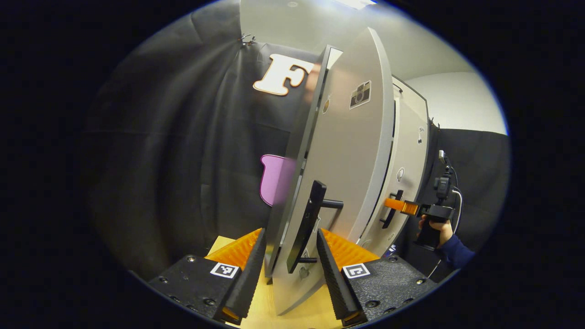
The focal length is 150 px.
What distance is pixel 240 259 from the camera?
79 millimetres

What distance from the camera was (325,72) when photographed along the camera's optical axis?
1.101 feet

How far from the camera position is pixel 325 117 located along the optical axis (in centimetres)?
27.7

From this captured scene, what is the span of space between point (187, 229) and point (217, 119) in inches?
21.83

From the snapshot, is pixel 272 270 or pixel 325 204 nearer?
pixel 325 204

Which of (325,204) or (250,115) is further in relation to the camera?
(250,115)

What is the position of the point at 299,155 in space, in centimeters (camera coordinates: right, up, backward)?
(1.5, 3.0, -33.6)

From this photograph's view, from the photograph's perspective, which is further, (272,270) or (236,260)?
(272,270)

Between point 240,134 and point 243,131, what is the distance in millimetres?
18

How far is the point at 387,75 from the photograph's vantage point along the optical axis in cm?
10.5

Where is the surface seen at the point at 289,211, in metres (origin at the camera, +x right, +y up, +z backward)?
(-0.010, -0.124, -0.342)

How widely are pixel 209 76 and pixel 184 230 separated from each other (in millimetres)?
751

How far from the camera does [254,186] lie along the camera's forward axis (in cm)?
64.5

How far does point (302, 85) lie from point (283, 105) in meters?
0.17

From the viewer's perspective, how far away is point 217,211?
590 millimetres

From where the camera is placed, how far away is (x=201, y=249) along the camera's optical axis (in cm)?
49.9

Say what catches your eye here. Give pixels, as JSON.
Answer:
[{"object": "light wooden tabletop", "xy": [297, 315]}]

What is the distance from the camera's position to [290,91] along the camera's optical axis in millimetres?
618
